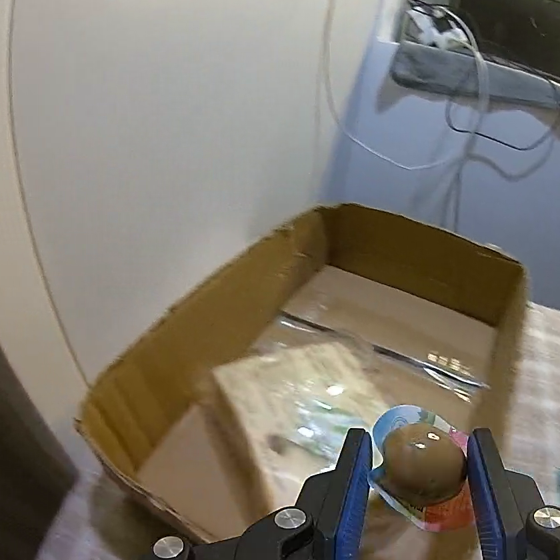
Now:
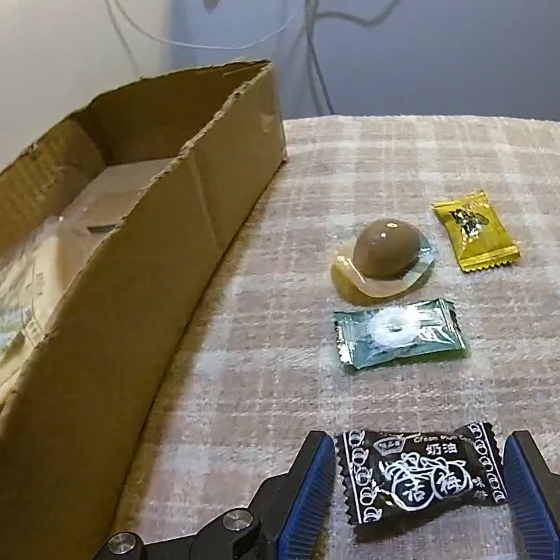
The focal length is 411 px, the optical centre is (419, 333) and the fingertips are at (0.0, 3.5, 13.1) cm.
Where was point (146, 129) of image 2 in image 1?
[378, 254]
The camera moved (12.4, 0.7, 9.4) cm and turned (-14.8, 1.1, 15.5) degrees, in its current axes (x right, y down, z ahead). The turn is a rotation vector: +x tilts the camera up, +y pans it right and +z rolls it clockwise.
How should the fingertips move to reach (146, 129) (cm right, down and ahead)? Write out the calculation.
Same point in image 1: (378, 254)
Lens distortion: too large to triangulate
Depth by eye ≈ 20.9 cm
Right of the camera ≈ -18.7 cm
Down from the camera ≈ -14.0 cm
From the fingertips = (right, down, depth) - fingertips = (-18.7, -14.0, 20.9) - (0.0, 3.5, 13.1) = (-18.7, -17.5, 7.8) cm
Would closing now pinch that exact spot? no
